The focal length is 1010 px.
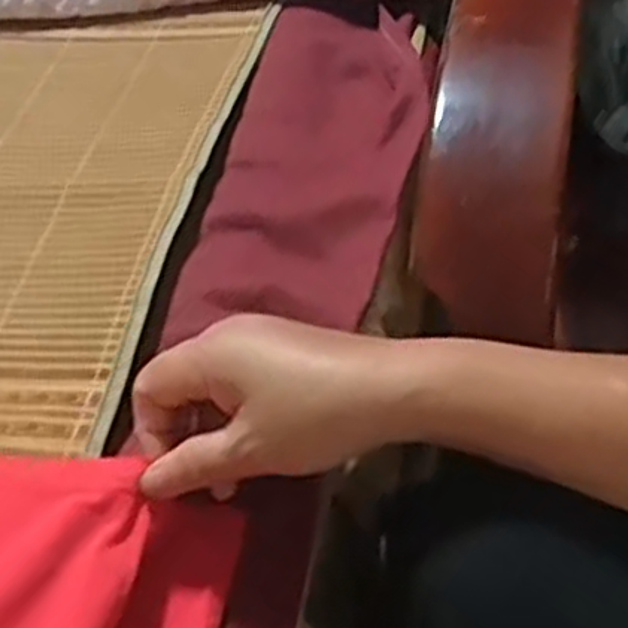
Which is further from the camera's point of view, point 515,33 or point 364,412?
point 515,33

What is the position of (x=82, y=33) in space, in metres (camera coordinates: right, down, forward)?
(-0.171, -0.208, 0.745)

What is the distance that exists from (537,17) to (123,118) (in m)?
0.28

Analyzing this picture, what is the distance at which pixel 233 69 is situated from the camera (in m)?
0.66

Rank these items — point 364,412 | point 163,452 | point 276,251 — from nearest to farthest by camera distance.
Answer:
point 364,412 → point 163,452 → point 276,251

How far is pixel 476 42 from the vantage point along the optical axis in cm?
52.6

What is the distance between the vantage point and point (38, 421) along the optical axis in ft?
1.73

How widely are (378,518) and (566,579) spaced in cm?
14.7

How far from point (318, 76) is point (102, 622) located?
0.38 m

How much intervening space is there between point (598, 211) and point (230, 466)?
0.41m

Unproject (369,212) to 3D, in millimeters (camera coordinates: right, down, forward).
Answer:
(33, -61, 603)

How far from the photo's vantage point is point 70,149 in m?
0.65

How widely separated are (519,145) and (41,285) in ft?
0.91

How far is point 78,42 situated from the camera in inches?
29.04

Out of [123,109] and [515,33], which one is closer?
[515,33]

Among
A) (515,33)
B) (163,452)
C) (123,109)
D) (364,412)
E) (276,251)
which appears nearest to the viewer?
(364,412)

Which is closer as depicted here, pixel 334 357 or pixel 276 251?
pixel 334 357

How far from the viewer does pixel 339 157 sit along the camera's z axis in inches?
24.90

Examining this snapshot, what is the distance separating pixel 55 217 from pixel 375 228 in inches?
7.47

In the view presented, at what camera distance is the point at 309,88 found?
661mm

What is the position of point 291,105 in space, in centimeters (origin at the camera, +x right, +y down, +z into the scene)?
(-1.5, -13.6, 65.2)

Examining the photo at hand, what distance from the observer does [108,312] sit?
55.1 centimetres

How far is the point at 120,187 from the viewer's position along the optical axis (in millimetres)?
612
